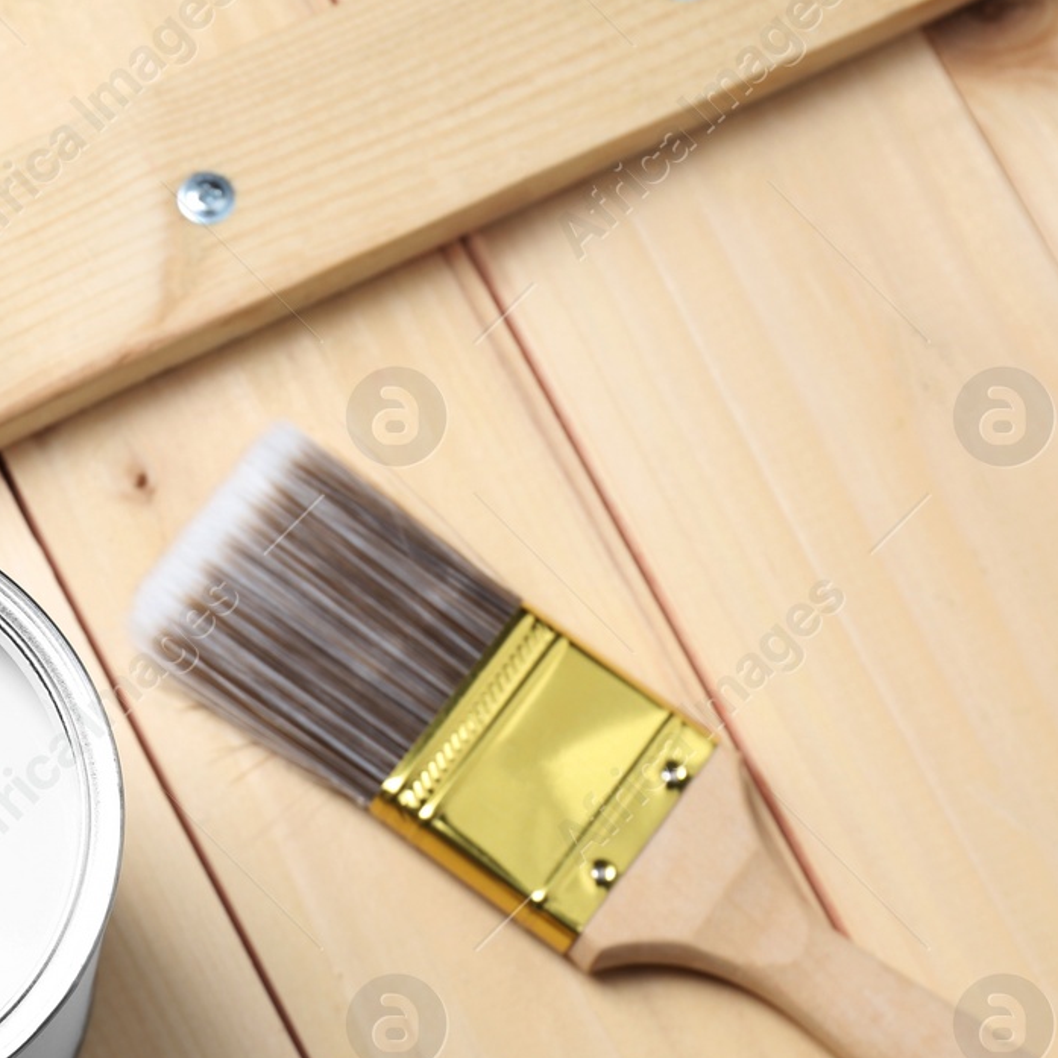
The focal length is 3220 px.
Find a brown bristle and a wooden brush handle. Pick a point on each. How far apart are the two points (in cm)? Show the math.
Brown bristle: at (316, 615), depth ≈ 61.9 cm
Wooden brush handle: at (914, 1046), depth ≈ 60.7 cm
Offset across the image ≈ 13.9 cm
Depth offset = 61.9 − 60.7 = 1.2 cm
Distance = √(offset across the image² + depth offset²) = √(13.9² + 1.2²) = 14.0 cm
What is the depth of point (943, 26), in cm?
66.3
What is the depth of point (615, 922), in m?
0.611
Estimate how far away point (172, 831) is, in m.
0.619
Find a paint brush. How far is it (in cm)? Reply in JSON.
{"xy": [607, 823], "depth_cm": 61.4}
